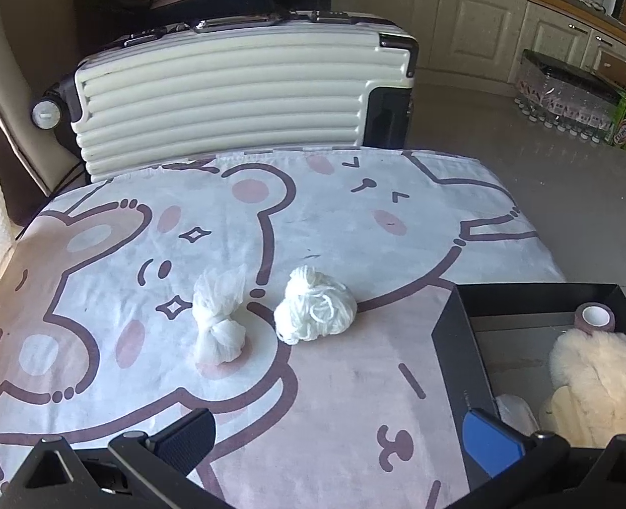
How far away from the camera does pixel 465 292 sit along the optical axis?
278mm

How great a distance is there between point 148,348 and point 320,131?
36.9cm

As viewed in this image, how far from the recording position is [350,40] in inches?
16.87

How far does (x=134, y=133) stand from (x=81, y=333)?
29.0 centimetres

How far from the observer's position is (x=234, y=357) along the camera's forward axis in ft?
0.957

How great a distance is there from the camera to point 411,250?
15.56 inches

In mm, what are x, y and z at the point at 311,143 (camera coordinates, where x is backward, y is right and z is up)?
(-535, -3, 163)

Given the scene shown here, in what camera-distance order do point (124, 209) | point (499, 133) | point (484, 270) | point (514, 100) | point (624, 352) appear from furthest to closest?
point (514, 100), point (499, 133), point (124, 209), point (484, 270), point (624, 352)

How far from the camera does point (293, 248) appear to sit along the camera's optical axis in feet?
1.298

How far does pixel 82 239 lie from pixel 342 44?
0.409m

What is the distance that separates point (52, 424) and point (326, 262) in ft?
1.025

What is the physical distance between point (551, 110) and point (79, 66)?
1383 millimetres

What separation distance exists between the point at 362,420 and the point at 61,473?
234 mm

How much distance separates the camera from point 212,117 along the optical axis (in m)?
0.481

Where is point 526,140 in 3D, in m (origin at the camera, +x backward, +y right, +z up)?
(-1.039, 0.668, 0.398)

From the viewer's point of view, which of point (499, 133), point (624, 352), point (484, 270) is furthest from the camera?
point (499, 133)

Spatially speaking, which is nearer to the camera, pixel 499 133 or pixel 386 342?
pixel 386 342

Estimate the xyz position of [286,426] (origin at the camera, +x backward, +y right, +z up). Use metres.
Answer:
(-0.262, -0.021, -0.128)

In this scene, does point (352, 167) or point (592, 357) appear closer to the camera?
point (592, 357)

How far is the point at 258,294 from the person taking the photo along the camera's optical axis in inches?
13.92

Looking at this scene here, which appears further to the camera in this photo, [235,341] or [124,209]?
[124,209]

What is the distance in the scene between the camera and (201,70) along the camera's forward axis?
42.9cm

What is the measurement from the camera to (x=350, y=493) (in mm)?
225
